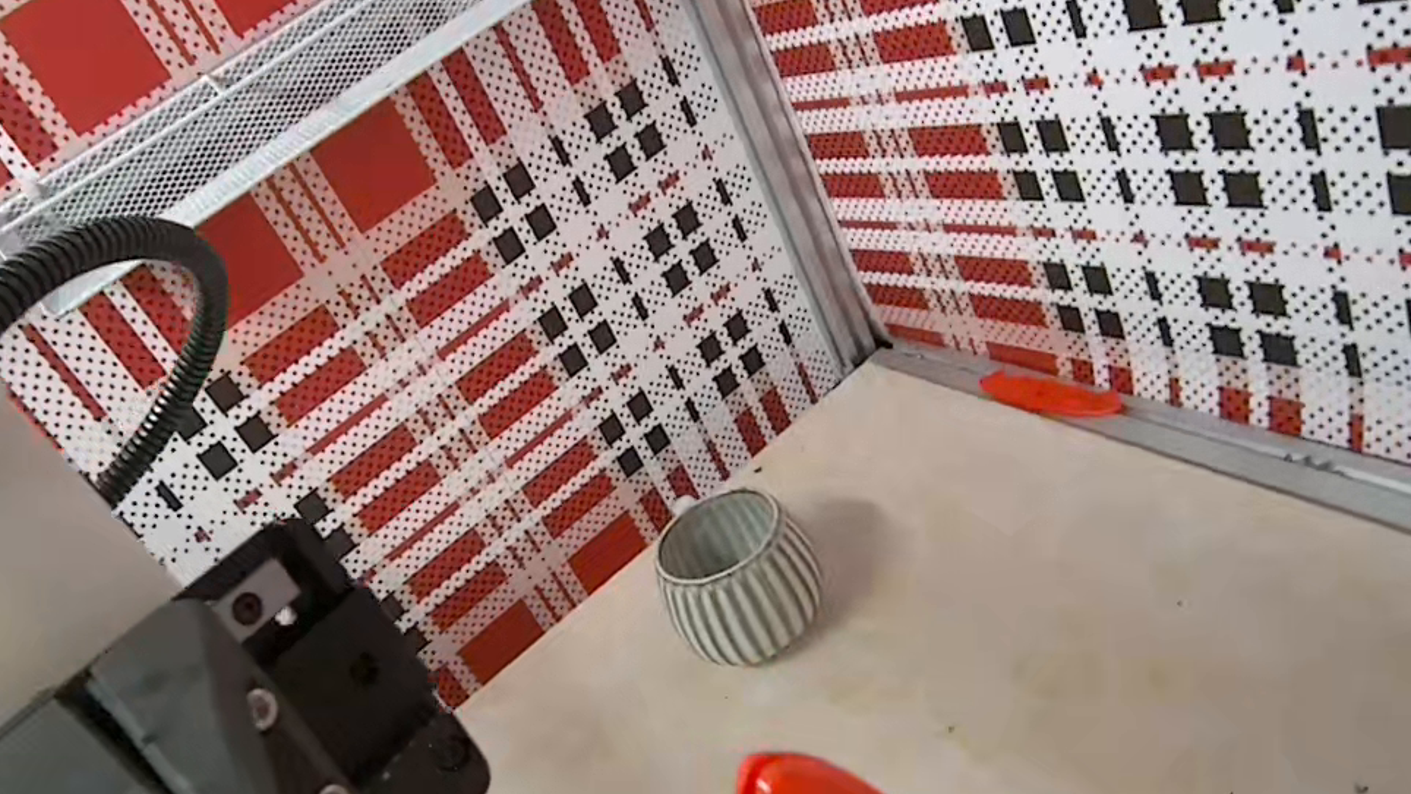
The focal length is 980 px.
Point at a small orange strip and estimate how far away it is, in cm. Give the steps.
Location: (1053, 390)
Edge pixels: (979, 383), (1124, 412)
Size in pixels = sqrt((1124 - 979)**2 + (412 - 383)**2) = 148 px
Actual size ~ 10.2 cm
Depth = focal length * actual size / size in pixels = 980 * 10.2 / 148 = 67.5 cm
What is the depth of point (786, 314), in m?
0.882
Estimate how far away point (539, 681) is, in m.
0.724
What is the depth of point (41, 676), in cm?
18.0
